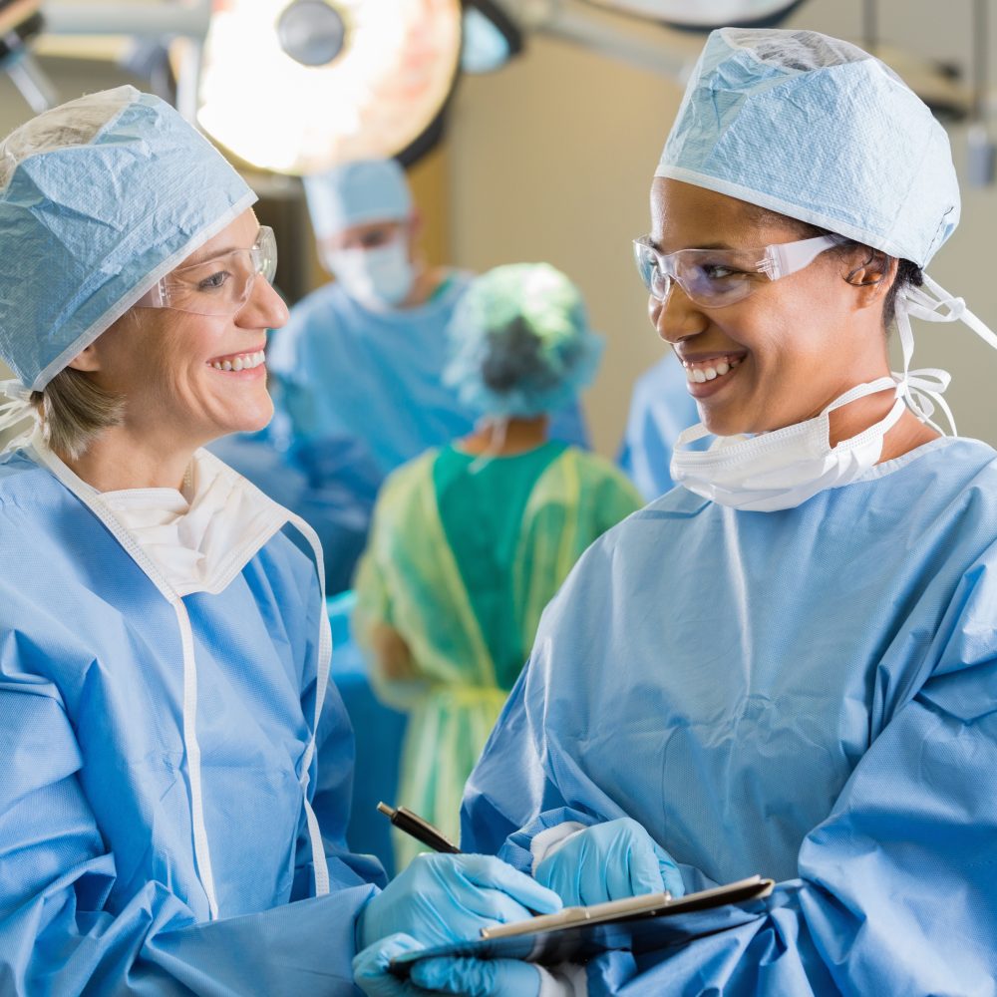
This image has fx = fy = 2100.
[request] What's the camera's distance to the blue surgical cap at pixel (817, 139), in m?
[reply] 1.68 metres
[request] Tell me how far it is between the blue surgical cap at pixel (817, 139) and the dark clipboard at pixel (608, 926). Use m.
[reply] 0.65 metres
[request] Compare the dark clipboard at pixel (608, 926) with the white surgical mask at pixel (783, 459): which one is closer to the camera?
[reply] The dark clipboard
